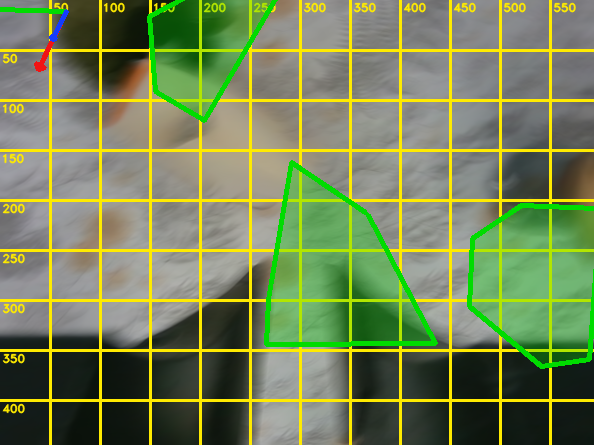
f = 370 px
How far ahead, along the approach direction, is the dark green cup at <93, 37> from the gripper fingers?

around 21.8 cm

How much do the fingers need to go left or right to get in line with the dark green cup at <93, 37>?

16.4 cm left

